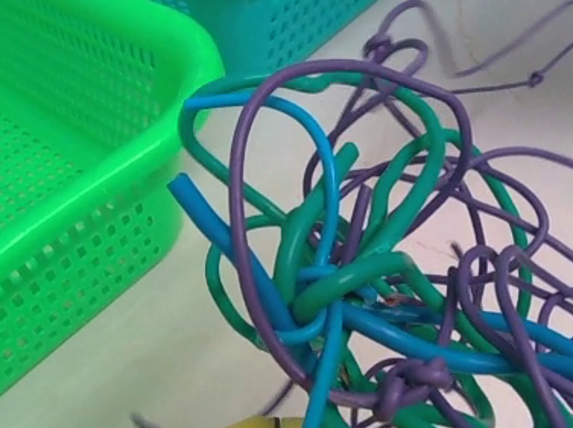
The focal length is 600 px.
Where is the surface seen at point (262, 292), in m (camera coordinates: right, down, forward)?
(-0.004, 0.012, 0.091)

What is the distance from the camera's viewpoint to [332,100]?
14.46 inches

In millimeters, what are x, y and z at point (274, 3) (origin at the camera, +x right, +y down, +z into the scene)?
(-7, -111, 317)

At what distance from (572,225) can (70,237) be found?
22.6 cm

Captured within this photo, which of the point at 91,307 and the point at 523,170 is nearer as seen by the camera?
the point at 91,307

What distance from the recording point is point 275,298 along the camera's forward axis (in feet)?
0.30

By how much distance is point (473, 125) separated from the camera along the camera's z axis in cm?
34.1

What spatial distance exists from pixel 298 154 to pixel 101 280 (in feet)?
0.45

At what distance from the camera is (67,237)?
213 mm

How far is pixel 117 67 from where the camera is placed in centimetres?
29.1

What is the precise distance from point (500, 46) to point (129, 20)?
0.797ft

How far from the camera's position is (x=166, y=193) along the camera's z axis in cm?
25.2

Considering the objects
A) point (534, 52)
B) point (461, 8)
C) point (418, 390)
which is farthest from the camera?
point (461, 8)

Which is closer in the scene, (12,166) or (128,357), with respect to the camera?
(128,357)

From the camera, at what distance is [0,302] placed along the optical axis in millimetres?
206

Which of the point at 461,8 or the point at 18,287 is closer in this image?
the point at 18,287

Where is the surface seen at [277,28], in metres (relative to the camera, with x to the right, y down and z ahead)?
(-0.005, -0.104, 0.336)

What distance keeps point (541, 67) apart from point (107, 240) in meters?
0.28

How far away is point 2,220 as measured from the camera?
0.32 m

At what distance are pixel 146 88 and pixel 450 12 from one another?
24.3 cm

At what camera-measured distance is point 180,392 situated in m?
0.24

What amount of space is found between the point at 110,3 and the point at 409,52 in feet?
0.66

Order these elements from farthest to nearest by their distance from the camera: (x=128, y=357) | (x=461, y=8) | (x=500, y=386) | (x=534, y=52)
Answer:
(x=461, y=8), (x=534, y=52), (x=128, y=357), (x=500, y=386)
